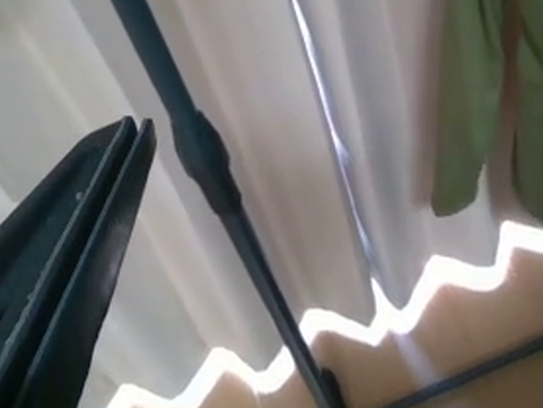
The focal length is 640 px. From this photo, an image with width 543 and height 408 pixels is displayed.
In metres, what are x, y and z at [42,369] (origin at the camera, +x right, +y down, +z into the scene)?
(-0.035, 0.025, 0.104)

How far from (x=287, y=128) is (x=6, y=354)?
2.508 feet

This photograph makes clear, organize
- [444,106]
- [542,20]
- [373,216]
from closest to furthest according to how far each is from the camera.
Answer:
1. [542,20]
2. [444,106]
3. [373,216]

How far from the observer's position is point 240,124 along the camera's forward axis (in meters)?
0.852

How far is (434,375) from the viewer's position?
3.795ft

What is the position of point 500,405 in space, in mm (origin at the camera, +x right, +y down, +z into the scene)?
(396, 346, 1094)

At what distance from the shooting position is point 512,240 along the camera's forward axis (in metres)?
1.202

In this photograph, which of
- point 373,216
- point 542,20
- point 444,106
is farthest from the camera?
point 373,216

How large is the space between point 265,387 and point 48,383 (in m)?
1.179

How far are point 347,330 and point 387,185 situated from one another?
15.62 inches

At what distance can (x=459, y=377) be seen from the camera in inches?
44.69

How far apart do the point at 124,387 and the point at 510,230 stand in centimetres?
77.8

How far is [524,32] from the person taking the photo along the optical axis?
62.3 centimetres

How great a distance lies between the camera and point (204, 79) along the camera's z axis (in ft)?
2.586

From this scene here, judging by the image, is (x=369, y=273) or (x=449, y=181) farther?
(x=369, y=273)

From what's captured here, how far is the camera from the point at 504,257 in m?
1.221

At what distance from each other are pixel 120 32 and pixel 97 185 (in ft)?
1.921

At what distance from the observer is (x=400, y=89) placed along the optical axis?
33.27 inches

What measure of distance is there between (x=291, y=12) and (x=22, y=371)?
65.1 centimetres

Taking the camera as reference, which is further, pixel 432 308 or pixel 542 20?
pixel 432 308

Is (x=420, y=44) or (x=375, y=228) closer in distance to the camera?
(x=420, y=44)

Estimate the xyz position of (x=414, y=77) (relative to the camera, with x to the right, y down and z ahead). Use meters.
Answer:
(0.191, -0.170, 0.837)

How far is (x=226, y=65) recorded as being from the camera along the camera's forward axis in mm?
776
